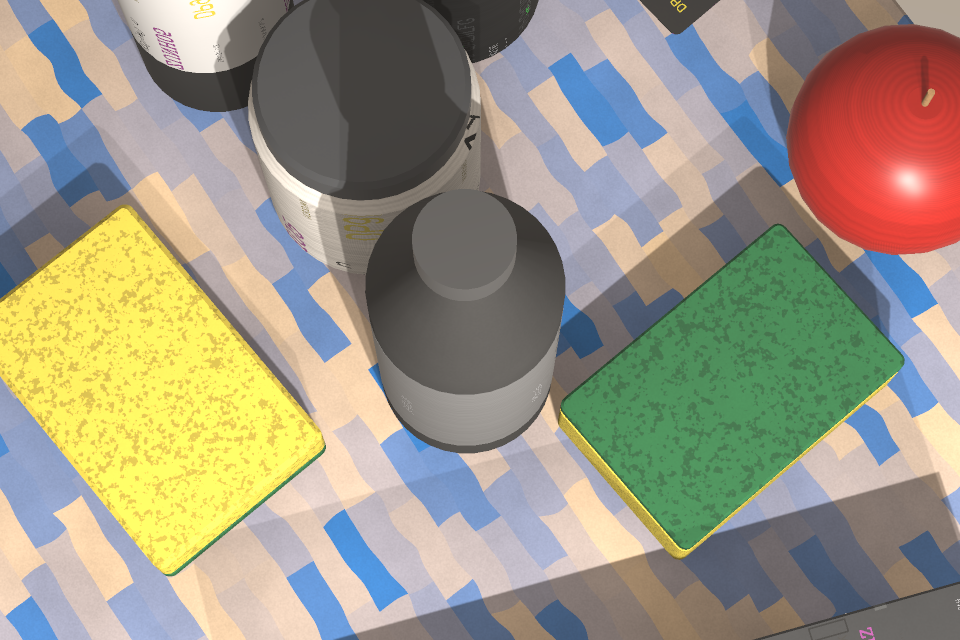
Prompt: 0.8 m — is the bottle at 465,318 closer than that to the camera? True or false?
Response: true

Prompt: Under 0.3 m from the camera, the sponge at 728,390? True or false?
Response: false

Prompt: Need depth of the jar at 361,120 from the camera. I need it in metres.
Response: 0.671 m

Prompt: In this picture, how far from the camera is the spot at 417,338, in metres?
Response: 0.623 m

